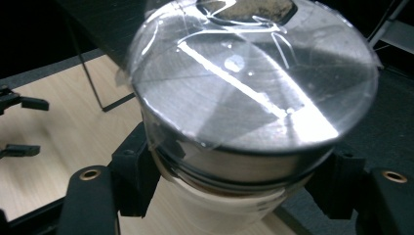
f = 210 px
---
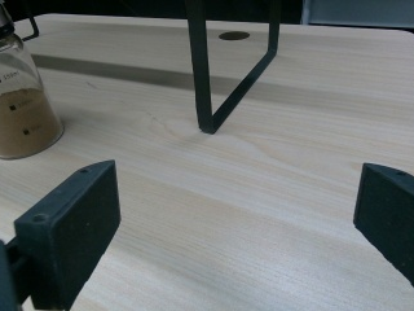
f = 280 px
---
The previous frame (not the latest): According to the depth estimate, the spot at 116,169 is 6.9 centimetres from the camera.
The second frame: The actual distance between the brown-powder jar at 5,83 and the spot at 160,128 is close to 11.2 centimetres.
